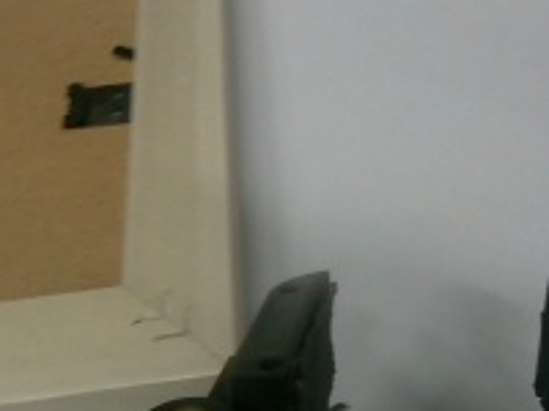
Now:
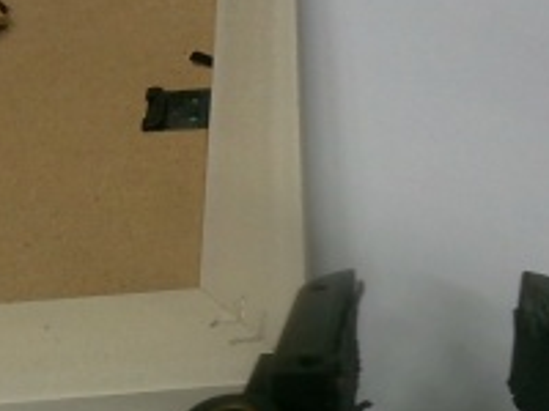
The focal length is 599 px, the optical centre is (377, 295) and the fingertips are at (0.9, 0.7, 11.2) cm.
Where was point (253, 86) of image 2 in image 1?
[177, 78]
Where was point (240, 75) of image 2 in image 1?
[163, 67]
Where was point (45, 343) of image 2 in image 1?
out of view
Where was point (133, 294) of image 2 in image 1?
[59, 296]
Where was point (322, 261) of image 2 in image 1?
[253, 255]
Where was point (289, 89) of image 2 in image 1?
[219, 80]
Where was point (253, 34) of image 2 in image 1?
[177, 24]
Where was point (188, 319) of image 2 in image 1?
[110, 318]
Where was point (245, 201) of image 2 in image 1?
[175, 197]
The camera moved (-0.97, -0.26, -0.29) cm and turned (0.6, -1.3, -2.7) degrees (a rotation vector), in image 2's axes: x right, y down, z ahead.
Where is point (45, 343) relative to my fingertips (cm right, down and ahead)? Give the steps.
Match in image 1: out of view, so can't triangulate
Depth ≈ 12.3 cm
Right of the camera = (x − centre x) × depth / focal length = (45 − 377) × 12.3 / 599 = -6.8 cm
Down from the camera = (y − centre y) × depth / focal length = (343 − 295) × 12.3 / 599 = 1.0 cm
Offset = (right, down, depth) − fingertips = (-6.8, 1.0, 12.3) − (0.9, 0.7, 11.2) = (-7.7, 0.3, 1.1) cm
Is that point where the fingertips would close? no
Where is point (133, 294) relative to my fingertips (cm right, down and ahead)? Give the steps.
Match in image 1: (59, 296)
Lens distortion: small
Without the rotation = (59, 296) rotated by (-0.6, 1.3, 2.7) degrees = (76, 288)
Disparity in x = 76 − 133 = -57 px
Pixels from centre = 76 − 377 = -301 px
Depth = (focal length × move right − pixels from centre × move ahead) / disparity = (599 × (-0.97) − (-301) × (-0.29)) / (-57) = (-581.03 − 87.29) / (-57) = -668.32 / (-57) = 11.7 cm
Right of the camera = (x − centre x) × depth / focal length = (133 − 377) × 11.7 / 599 = -4.8 cm
Down from the camera = (y − centre y) × depth / focal length = (294 − 295) × 11.7 / 599 = 0.0 cm
Offset = (right, down, depth) − fingertips = (-4.8, 0.0, 11.7) − (0.9, 0.7, 11.2) = (-5.7, -0.7, 0.5) cm
Is that point where the fingertips would close? no
